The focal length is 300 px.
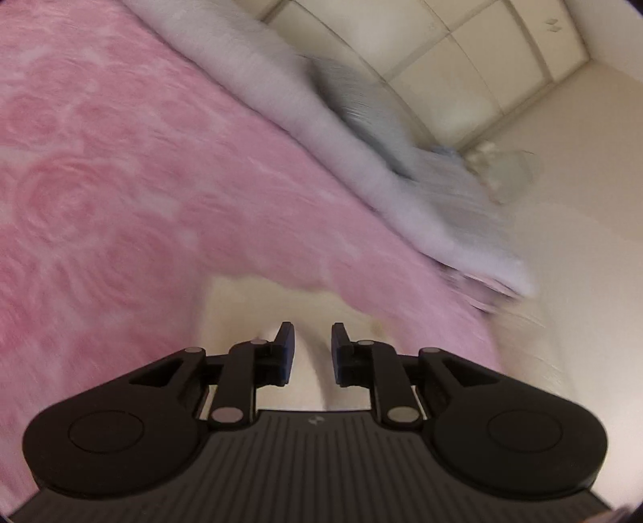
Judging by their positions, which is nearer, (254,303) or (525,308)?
(254,303)

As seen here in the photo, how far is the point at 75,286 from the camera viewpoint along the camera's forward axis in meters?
0.194

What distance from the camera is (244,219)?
0.420 meters

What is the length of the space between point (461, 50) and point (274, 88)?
6.170 feet

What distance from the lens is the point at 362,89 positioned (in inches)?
29.99

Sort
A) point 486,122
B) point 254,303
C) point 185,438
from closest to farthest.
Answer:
point 185,438 < point 254,303 < point 486,122

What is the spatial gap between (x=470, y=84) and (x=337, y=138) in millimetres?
1883

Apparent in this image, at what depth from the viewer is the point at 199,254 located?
0.329 metres

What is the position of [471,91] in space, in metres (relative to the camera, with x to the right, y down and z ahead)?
(1.196, -1.267, 1.819)

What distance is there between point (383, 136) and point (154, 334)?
733 mm

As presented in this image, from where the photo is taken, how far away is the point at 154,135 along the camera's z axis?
0.362m

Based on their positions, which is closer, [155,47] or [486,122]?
[155,47]

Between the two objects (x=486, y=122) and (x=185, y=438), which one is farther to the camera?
(x=486, y=122)

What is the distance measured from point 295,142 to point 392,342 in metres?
0.495

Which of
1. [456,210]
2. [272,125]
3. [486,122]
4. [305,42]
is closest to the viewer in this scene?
[272,125]

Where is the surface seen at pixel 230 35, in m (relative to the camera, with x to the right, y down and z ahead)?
(-0.187, -0.488, 0.512)

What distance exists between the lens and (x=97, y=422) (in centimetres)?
4.7

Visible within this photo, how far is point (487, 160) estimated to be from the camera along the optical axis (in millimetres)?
1916

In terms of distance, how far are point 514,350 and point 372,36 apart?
2.006 metres

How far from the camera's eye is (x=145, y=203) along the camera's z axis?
0.990 feet

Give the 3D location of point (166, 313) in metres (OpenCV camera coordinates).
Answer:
(-0.141, 0.053, 0.255)

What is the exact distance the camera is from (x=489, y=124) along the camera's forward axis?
2.020 m

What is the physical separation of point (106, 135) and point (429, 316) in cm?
79.2
